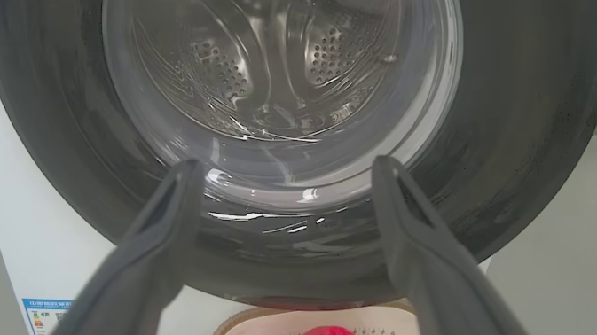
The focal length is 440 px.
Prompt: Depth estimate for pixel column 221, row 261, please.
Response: I'd estimate 17.4 in.

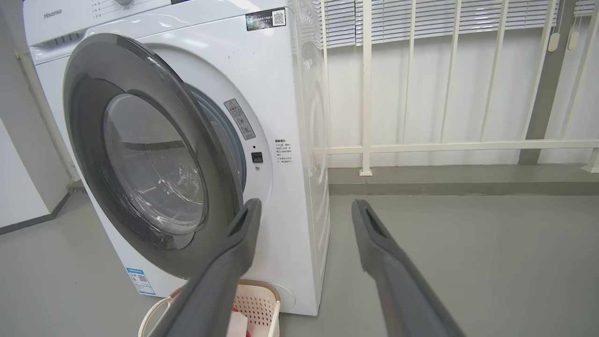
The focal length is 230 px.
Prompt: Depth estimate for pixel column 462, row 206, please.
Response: I'd estimate 40.2 in.

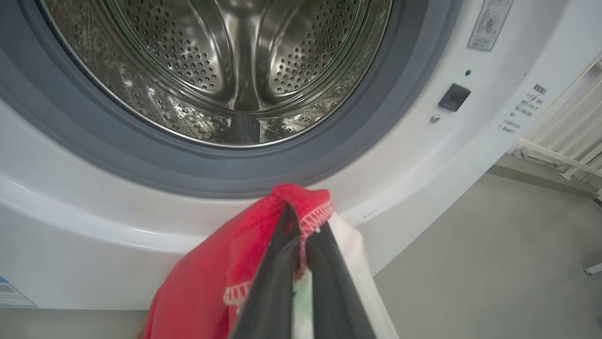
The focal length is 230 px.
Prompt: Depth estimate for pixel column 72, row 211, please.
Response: I'd estimate 8.5 in.

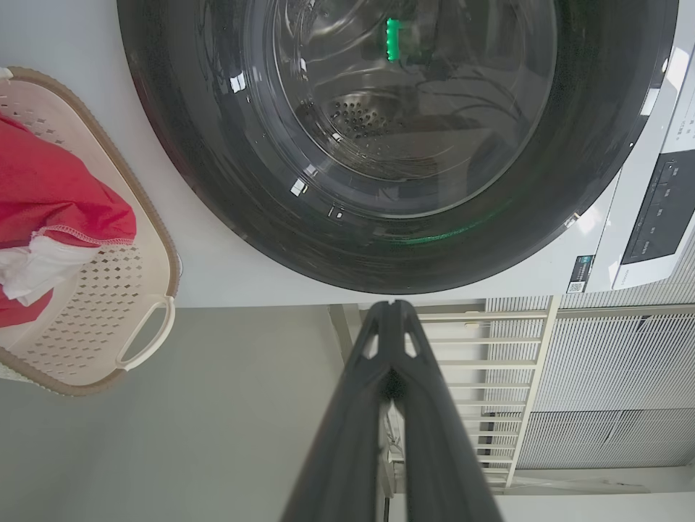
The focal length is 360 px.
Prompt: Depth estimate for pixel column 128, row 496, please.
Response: I'd estimate 22.6 in.

